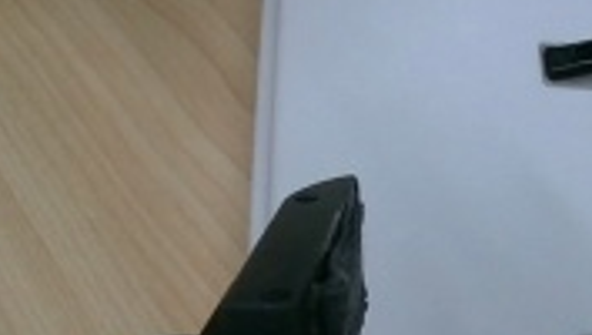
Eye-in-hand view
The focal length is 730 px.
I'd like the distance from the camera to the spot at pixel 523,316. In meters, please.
0.185
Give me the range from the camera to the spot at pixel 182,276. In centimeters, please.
21.7
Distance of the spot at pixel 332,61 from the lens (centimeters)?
21.8
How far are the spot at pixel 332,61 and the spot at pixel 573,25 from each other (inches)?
3.2
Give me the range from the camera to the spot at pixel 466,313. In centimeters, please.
18.6
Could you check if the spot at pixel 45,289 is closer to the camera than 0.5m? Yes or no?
Yes.
